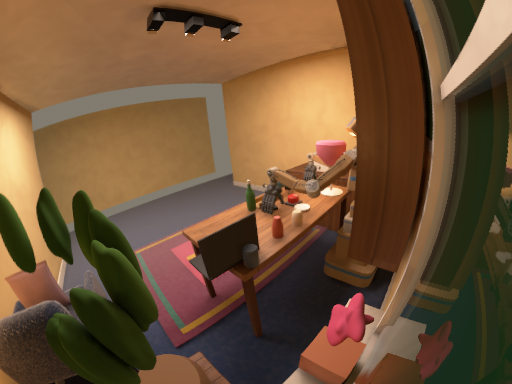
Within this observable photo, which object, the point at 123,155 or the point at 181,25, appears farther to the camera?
the point at 123,155

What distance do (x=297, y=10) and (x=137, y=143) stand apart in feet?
16.25

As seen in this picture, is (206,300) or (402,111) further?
(206,300)

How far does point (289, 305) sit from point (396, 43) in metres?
1.74

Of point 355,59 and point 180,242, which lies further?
point 180,242

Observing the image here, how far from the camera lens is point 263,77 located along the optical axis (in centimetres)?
326.4

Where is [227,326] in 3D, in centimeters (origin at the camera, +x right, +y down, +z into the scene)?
(-22.5, 106.2, 127.1)

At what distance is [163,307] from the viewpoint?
1418 millimetres

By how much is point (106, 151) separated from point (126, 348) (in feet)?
17.77

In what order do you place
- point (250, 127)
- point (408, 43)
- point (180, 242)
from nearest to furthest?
point (408, 43)
point (180, 242)
point (250, 127)

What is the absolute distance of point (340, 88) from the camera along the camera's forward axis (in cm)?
238.0

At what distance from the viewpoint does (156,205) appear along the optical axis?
4.05m

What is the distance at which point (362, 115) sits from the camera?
1.360 feet

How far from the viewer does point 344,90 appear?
7.709ft

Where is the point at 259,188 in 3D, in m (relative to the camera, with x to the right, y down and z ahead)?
(0.076, -0.076, 4.245)

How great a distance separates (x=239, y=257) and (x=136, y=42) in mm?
2261

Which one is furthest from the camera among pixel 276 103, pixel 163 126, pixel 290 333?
pixel 163 126

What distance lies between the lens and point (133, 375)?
0.769ft

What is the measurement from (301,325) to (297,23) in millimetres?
2848

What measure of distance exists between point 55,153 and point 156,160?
3.01 metres

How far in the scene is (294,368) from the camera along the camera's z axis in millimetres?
879

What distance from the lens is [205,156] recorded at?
6212 mm

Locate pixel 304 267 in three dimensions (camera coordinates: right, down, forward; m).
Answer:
(0.499, 0.776, 1.856)
